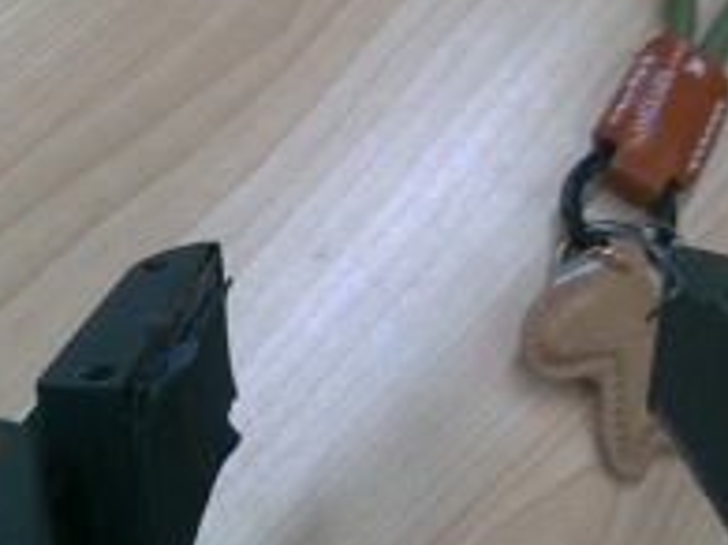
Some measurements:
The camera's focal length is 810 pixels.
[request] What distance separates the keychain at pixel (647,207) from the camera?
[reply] around 182 millimeters
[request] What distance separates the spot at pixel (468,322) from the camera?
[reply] around 173 millimeters
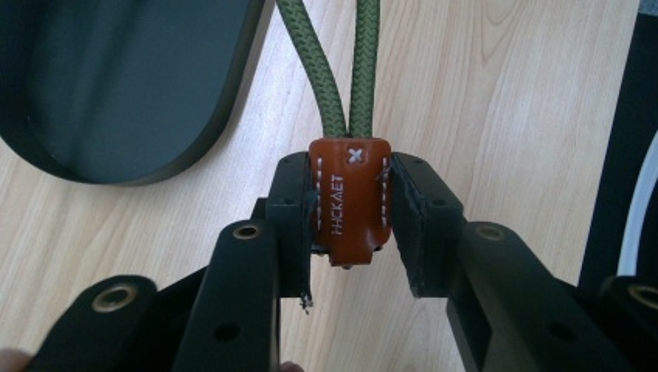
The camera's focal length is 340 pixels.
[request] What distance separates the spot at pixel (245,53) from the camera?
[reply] around 234 millimeters
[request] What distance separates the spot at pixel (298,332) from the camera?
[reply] around 229 millimeters
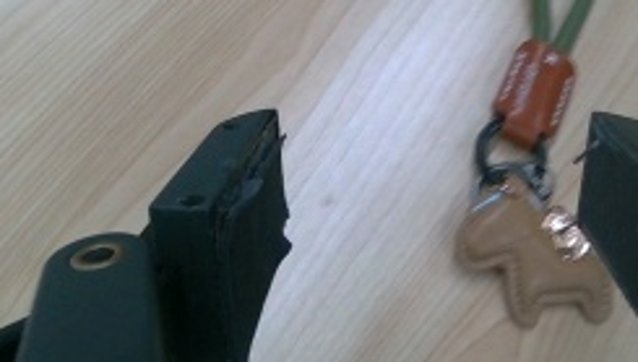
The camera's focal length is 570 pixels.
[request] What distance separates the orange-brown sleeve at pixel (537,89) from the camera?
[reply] around 197 millimeters
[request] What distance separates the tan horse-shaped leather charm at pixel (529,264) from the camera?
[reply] around 179 millimeters
